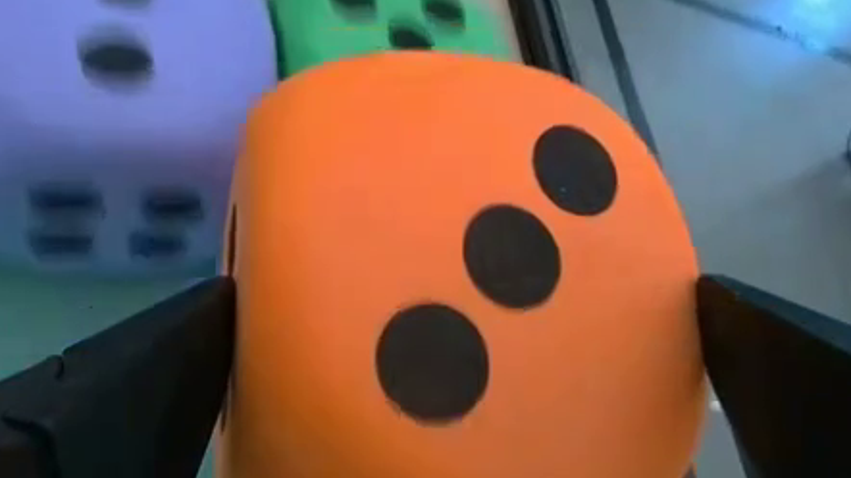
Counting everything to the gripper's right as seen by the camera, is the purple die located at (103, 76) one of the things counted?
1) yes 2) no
2
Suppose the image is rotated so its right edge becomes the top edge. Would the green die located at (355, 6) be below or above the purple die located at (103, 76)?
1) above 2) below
1
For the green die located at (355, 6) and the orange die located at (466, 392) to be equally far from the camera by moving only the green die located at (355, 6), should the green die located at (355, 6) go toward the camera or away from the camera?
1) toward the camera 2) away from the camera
1
